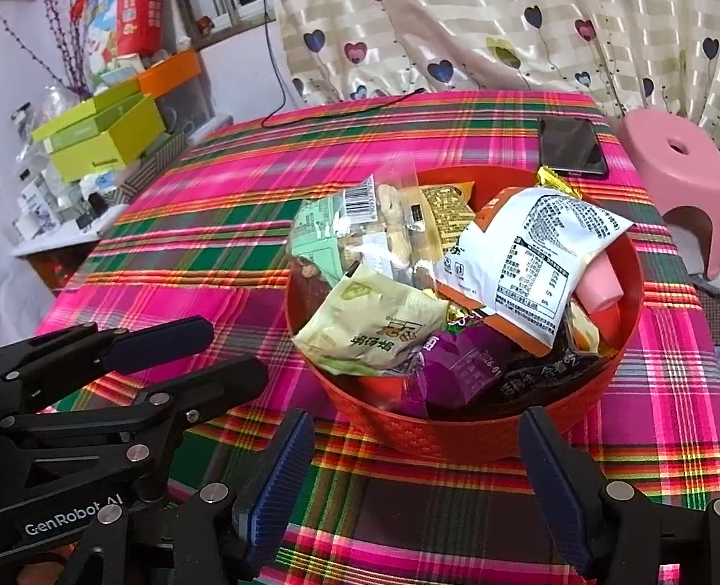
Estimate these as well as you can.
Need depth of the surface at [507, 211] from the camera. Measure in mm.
171 mm
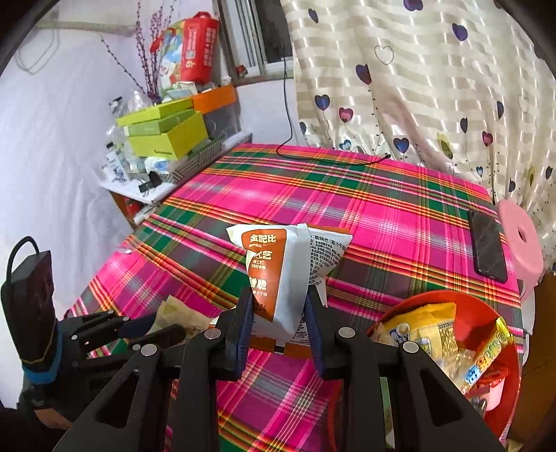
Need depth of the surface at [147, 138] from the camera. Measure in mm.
511 mm
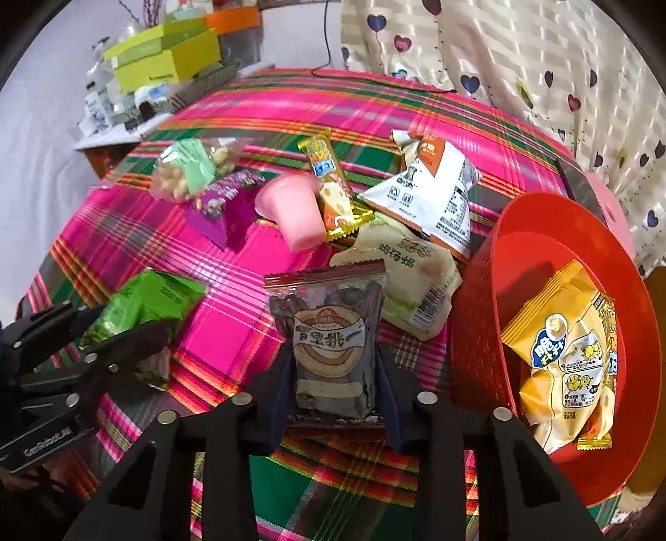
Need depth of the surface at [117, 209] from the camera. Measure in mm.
211 mm
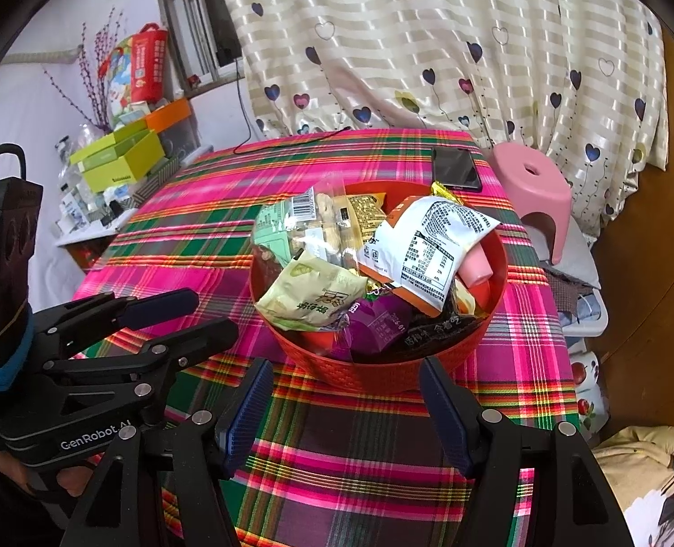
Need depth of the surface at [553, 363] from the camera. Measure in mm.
169 mm
